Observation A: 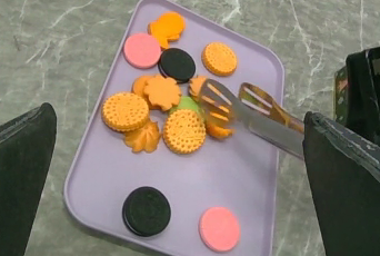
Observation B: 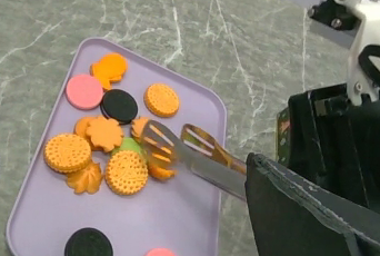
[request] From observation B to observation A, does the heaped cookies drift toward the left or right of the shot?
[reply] right
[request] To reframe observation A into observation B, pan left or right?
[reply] right
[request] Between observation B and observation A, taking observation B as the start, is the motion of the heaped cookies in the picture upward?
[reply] yes
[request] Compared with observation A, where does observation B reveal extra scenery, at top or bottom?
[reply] top
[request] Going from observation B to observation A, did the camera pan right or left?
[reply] left
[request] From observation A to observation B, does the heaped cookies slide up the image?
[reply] no
